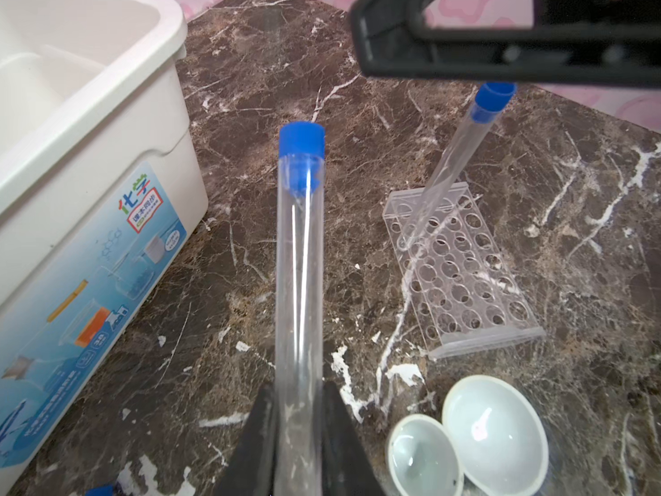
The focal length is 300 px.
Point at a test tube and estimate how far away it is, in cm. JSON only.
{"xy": [300, 138], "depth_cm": 9.4}
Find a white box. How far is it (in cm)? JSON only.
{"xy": [8, 69], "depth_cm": 27.1}
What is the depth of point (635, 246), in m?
0.29
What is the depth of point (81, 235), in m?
0.17
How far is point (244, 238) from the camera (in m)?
0.30
